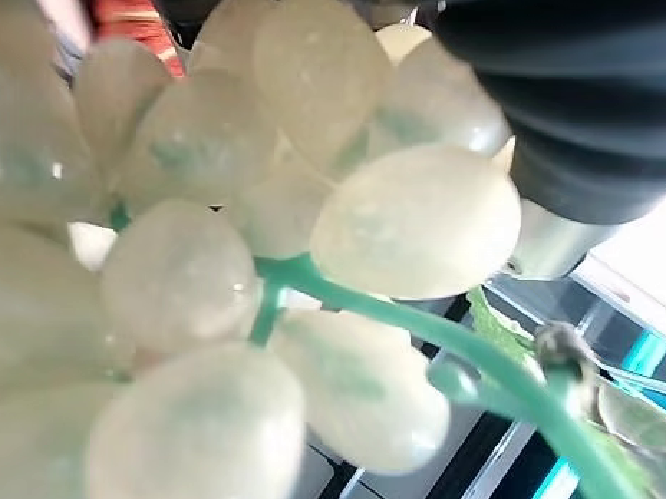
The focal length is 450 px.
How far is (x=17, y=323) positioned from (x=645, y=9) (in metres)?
0.092

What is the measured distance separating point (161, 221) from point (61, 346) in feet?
0.085

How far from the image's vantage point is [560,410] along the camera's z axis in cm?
8.4

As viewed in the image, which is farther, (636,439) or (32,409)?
(636,439)

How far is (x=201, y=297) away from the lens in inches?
2.90

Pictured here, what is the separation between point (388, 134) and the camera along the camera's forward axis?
72mm

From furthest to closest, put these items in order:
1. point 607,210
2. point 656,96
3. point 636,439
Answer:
point 636,439 → point 607,210 → point 656,96

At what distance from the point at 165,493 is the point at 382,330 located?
0.047m

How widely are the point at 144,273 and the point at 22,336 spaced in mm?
22

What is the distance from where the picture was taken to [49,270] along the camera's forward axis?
75 mm

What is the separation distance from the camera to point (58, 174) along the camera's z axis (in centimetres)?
7.9

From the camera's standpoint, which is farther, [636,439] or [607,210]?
[636,439]

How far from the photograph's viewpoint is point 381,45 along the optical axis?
7.4cm

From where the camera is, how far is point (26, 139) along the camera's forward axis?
7.6 centimetres

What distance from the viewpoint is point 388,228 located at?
0.071m

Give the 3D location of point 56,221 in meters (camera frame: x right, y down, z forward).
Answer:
(-0.050, -0.005, 0.081)

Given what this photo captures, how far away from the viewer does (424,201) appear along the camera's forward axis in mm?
68

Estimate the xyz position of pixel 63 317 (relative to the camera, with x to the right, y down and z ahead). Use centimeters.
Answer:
(-4.4, 1.1, 7.3)

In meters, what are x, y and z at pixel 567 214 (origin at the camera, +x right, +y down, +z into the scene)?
(0.039, -0.006, 0.076)

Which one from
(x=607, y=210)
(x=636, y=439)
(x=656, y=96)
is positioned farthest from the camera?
(x=636, y=439)

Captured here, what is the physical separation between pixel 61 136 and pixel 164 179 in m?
0.019

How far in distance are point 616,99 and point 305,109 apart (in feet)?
0.148
